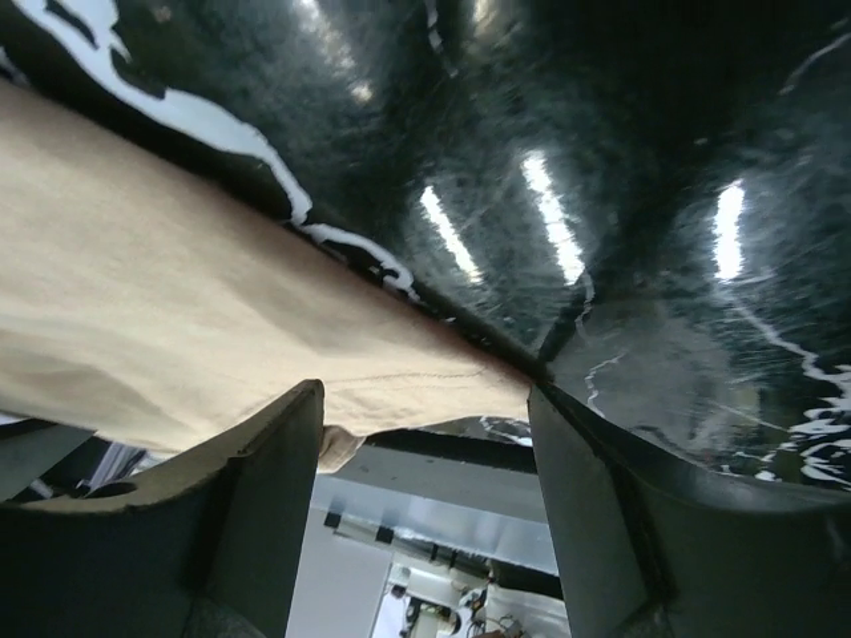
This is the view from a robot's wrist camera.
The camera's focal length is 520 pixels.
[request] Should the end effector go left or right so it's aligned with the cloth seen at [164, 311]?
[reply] The answer is left.
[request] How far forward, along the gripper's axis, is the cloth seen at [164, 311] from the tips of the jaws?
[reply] I'd say 19 mm.
